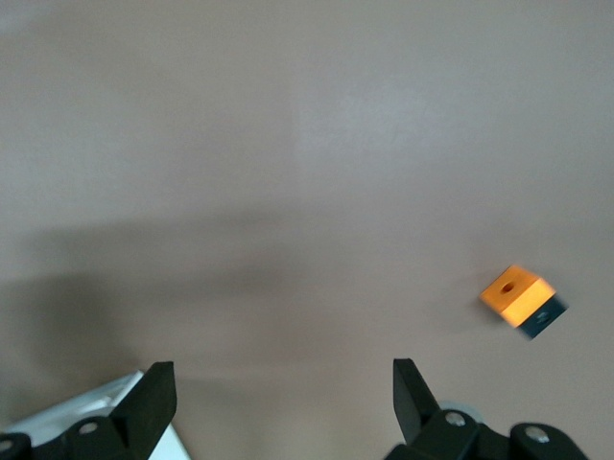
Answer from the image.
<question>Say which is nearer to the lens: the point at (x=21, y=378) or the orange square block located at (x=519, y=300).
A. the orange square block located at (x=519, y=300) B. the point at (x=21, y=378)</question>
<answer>A</answer>
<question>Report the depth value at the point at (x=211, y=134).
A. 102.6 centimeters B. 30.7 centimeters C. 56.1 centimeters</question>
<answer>C</answer>
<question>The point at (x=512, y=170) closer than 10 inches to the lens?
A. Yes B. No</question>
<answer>B</answer>
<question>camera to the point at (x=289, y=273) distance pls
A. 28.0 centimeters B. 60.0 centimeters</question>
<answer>B</answer>
